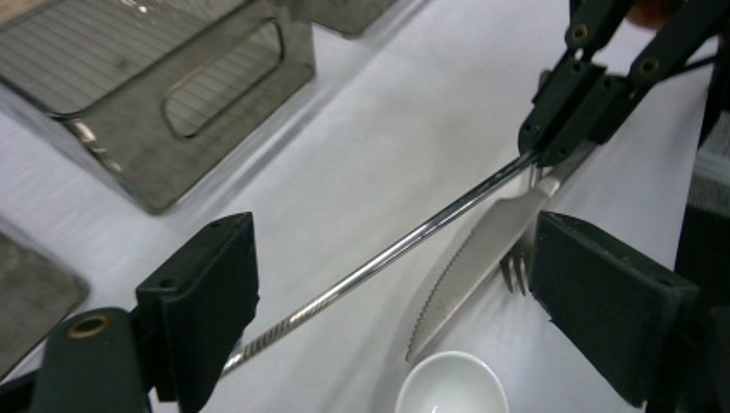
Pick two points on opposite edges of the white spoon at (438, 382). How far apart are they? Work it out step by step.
Actual size: about 3.6 cm
Edge pixels: (405, 382), (500, 382)
Size in pixels = 500 - 405 = 95 px
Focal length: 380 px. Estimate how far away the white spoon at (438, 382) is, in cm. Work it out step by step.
Distance = focal length * actual size / size in pixels = 380 * 3.6 / 95 = 14.4 cm
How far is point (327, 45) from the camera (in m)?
0.291
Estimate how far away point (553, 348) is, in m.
0.170
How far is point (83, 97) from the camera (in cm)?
25.6
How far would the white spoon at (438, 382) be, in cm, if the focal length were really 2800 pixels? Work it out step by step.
Distance = focal length * actual size / size in pixels = 2800 * 3.6 / 95 = 106.1 cm
